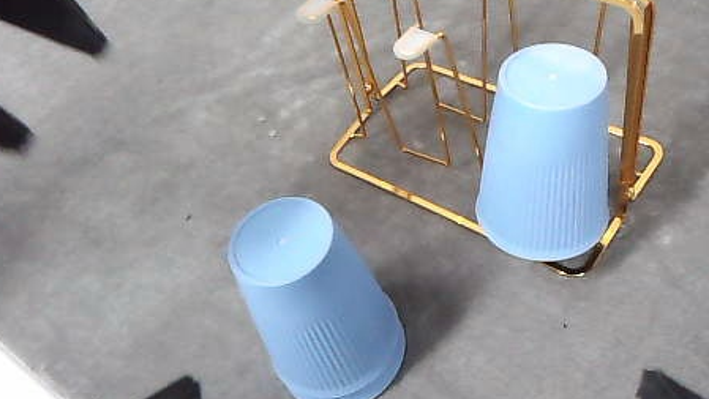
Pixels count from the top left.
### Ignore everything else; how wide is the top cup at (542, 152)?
2.7 in

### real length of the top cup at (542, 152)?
5.0 in

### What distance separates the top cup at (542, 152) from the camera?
14.8 in

